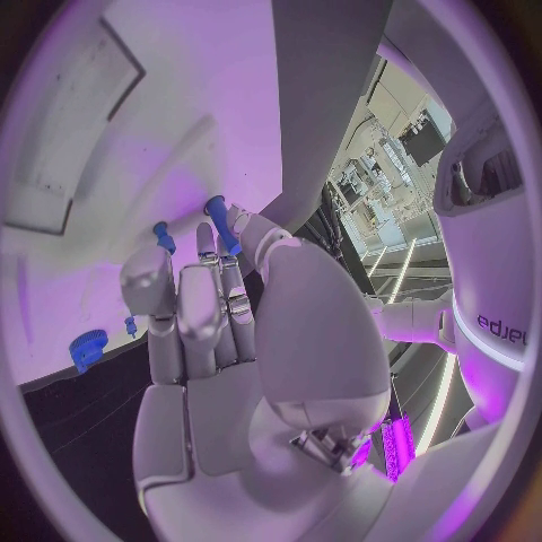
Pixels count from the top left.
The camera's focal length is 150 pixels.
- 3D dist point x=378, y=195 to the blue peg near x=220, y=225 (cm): 393.9
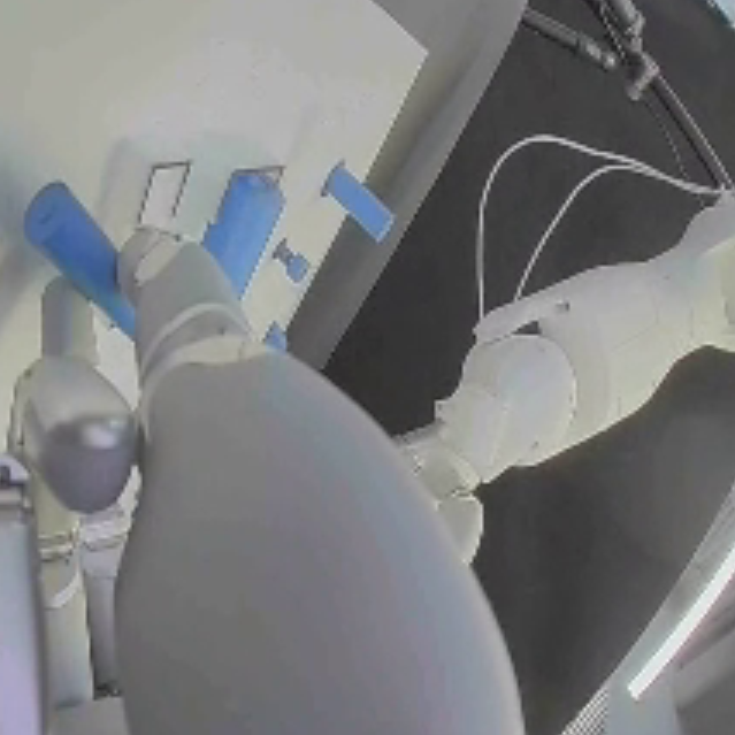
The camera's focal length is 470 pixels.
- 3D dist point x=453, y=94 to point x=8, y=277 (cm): 51.1
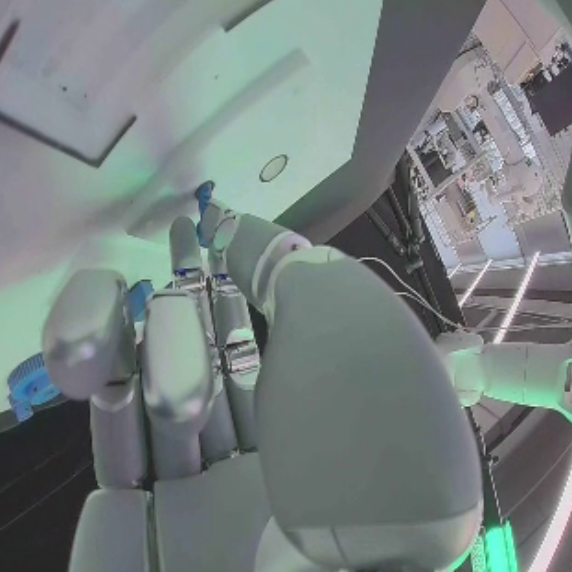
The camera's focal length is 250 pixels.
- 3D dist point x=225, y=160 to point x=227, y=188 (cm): 2.4
